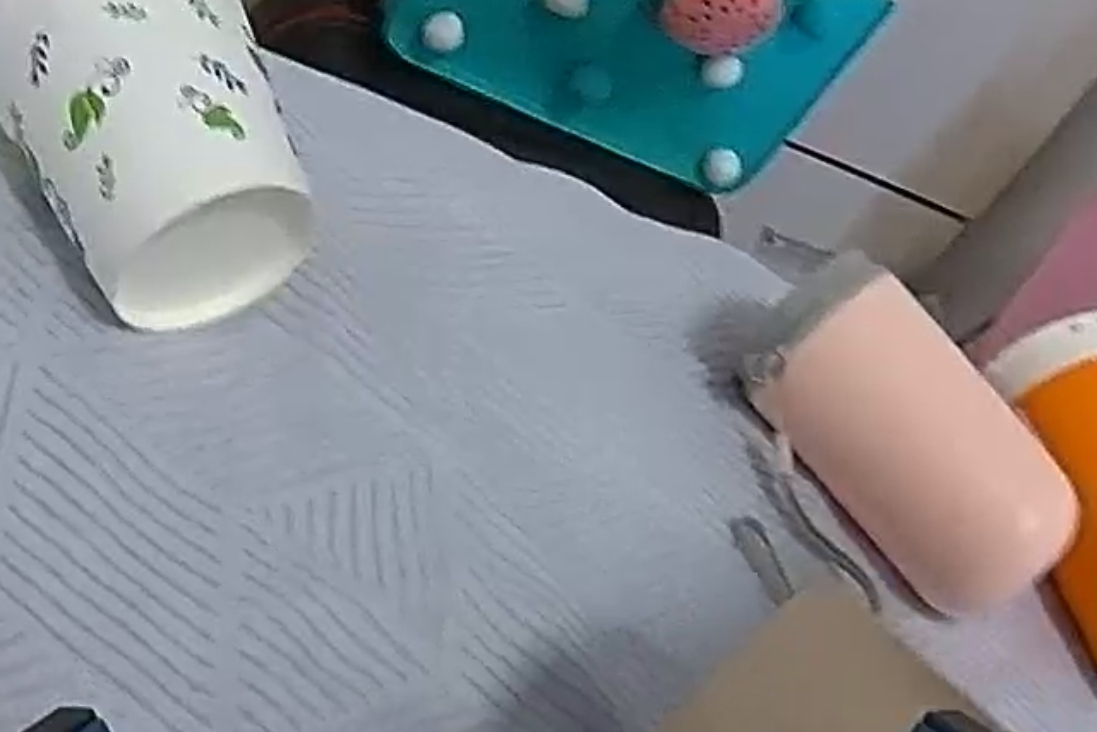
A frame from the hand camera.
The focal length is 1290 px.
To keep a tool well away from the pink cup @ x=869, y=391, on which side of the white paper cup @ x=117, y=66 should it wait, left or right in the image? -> left
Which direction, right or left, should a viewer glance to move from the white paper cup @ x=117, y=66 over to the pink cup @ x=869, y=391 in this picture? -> right
